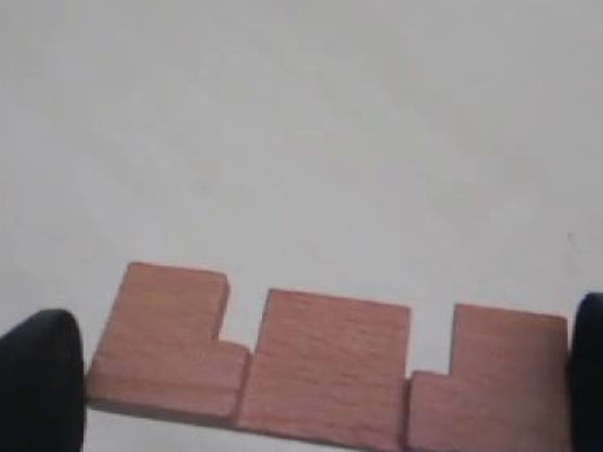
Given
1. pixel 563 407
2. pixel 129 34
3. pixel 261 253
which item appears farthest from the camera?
pixel 129 34

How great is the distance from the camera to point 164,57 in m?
0.363

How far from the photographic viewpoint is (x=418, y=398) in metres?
0.114

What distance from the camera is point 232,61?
36.7cm

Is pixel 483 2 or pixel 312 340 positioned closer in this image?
pixel 312 340

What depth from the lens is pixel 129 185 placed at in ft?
1.083

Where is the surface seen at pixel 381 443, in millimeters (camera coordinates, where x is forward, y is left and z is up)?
(112, -11, -30)

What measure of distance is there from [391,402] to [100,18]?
0.991 feet

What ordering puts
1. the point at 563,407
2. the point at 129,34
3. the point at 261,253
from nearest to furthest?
the point at 563,407 → the point at 261,253 → the point at 129,34

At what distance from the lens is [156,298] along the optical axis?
0.127 meters

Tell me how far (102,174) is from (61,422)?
0.229 metres

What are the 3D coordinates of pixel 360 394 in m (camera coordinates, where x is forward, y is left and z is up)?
(0.115, -0.008, -0.024)

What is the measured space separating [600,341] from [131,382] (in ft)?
0.218

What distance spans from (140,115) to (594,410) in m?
0.270

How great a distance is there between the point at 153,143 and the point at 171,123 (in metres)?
0.013

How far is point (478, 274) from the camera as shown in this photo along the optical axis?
1.094ft

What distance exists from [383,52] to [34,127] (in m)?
0.166

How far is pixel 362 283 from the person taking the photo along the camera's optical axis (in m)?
0.324

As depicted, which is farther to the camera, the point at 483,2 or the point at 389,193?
the point at 483,2

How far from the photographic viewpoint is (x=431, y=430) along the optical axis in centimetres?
11.2

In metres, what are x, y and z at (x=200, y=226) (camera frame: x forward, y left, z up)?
(0.326, 0.042, 0.000)

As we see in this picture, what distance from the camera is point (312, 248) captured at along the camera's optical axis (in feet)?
1.078

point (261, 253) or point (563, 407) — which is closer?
point (563, 407)
